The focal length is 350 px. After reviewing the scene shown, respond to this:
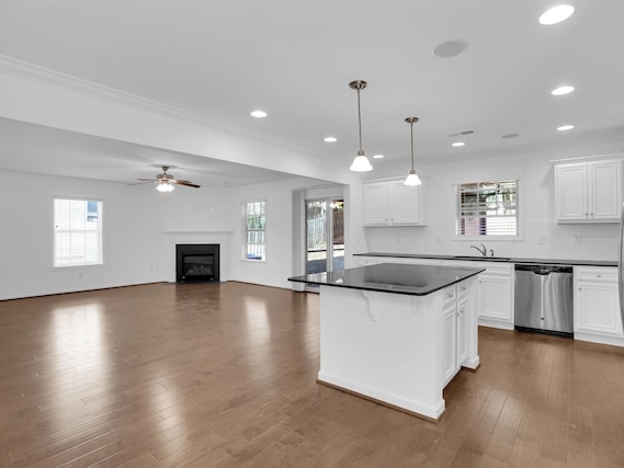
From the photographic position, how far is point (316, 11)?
2.05m

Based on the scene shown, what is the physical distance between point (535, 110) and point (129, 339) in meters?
5.38

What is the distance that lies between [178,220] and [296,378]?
23.5 feet

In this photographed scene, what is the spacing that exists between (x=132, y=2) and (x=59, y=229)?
735 cm

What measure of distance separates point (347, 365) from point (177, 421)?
135 centimetres

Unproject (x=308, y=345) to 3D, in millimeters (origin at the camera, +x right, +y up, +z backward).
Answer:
(-33, -1307, -4119)

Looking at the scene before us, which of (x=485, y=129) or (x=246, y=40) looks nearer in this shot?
(x=246, y=40)

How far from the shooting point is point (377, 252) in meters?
6.76

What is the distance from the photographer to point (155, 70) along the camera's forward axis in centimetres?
284

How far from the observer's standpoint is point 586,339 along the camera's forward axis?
4.19 meters

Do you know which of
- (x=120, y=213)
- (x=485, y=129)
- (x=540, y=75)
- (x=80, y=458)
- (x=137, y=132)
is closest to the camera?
(x=80, y=458)

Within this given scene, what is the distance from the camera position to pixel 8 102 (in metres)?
2.70

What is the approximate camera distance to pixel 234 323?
5.15 m

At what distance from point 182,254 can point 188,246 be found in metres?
0.26

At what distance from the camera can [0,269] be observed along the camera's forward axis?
6950mm

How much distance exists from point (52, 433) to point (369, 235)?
5.49m

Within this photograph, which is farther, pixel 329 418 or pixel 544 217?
pixel 544 217

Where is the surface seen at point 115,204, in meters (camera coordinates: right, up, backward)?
(-4.56, 0.69, -8.42)

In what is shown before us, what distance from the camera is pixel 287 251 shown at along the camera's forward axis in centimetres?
807

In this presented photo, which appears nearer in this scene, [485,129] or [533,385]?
[533,385]

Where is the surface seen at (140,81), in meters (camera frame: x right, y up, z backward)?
(-1.43, 1.28, -3.03)

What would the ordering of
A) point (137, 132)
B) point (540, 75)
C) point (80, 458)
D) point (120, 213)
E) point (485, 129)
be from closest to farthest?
point (80, 458) < point (540, 75) < point (137, 132) < point (485, 129) < point (120, 213)

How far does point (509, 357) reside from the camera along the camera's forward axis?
12.0 ft
